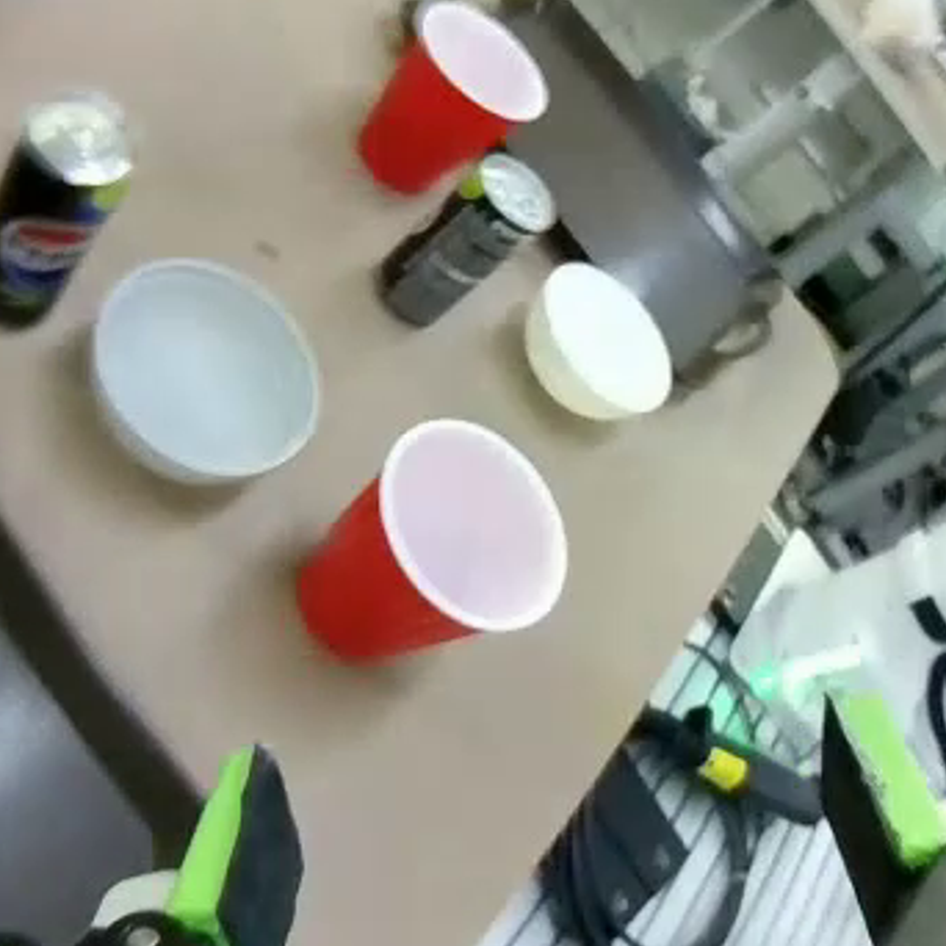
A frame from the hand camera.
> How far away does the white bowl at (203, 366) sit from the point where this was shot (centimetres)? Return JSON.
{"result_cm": 49.5}
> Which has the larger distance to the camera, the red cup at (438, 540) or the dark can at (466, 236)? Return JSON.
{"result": "dark can"}
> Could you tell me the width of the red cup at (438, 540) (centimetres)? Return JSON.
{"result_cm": 8.9}
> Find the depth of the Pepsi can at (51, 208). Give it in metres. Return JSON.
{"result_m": 0.375}
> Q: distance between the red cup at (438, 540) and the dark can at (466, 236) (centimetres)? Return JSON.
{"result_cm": 17.9}
